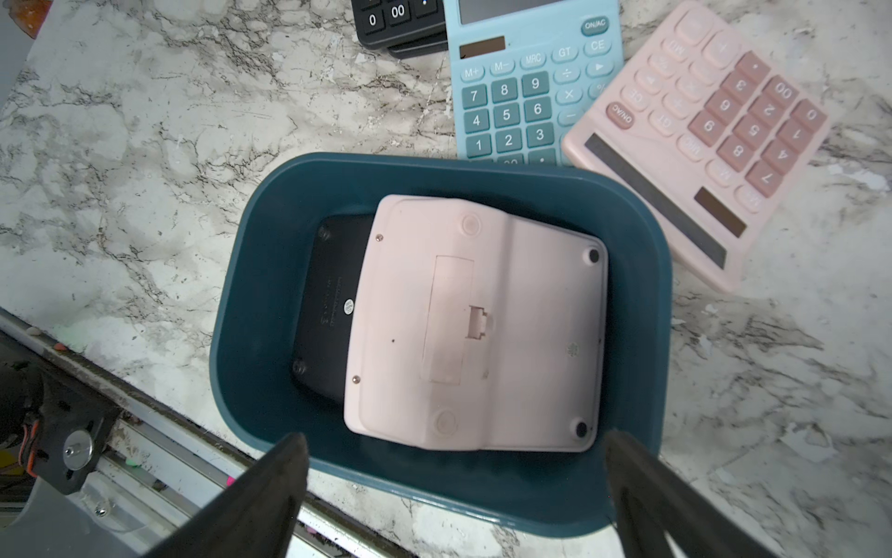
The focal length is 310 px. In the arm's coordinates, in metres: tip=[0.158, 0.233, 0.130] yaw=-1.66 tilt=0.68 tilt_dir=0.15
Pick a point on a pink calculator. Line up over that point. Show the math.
Pink calculator: pixel (483, 328)
Spot straight below the gripper: (471, 415)
Gap right in the image: about 0.006 m
Gap up in the image: about 0.038 m
Image right, in the arm's axes = (cos(yaw), sin(yaw)) = (cos(-1.66), sin(-1.66)) = (-0.089, -0.996)
Image up, in the arm's axes = (-sin(yaw), cos(yaw)) = (0.996, -0.089)
Move = gap right * image right + gap up * image up = 0.006 * (-0.089, -0.996) + 0.038 * (0.996, -0.089) = (0.037, -0.009) m
Target = tip + move = (0.158, 0.233) + (0.037, -0.009) = (0.195, 0.224) m
Distance to move = sqrt(0.037^2 + (-0.009)^2) = 0.038 m
Lined up before moving (within 0.02 m)? 0.038 >= 0.02, so no
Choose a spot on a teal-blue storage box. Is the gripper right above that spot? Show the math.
Teal-blue storage box: pixel (270, 242)
Spot straight below the gripper: (471, 415)
Gap right in the image: about -0.141 m
Gap up in the image: about 0.093 m
Image right, in the arm's axes = (cos(yaw), sin(yaw)) = (cos(-1.66), sin(-1.66)) = (-0.089, -0.996)
Image up, in the arm's axes = (-sin(yaw), cos(yaw)) = (0.996, -0.089)
Move = gap right * image right + gap up * image up = -0.141 * (-0.089, -0.996) + 0.093 * (0.996, -0.089) = (0.105, 0.132) m
Target = tip + move = (0.158, 0.233) + (0.105, 0.132) = (0.263, 0.365) m
Distance to move = sqrt(0.105^2 + 0.132^2) = 0.169 m
Lined up (within 0.02 m)? 0.169 >= 0.02, so no
